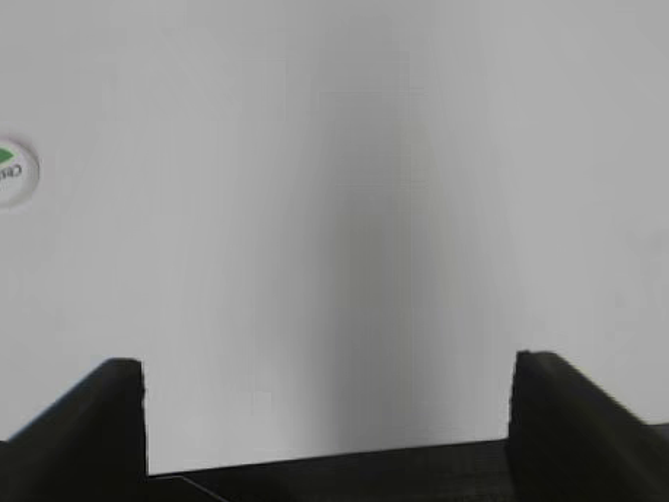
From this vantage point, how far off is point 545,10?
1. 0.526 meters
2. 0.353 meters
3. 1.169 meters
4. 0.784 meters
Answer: 2. 0.353 meters
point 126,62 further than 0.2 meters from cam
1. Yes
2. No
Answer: 1. Yes
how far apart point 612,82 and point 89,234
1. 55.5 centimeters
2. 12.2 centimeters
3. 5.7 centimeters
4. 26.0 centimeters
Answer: 4. 26.0 centimeters
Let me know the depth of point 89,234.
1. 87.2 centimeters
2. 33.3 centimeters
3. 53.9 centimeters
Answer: 2. 33.3 centimeters
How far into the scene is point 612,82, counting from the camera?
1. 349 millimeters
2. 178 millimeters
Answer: 1. 349 millimeters
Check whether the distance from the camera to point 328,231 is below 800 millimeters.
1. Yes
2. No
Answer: 1. Yes
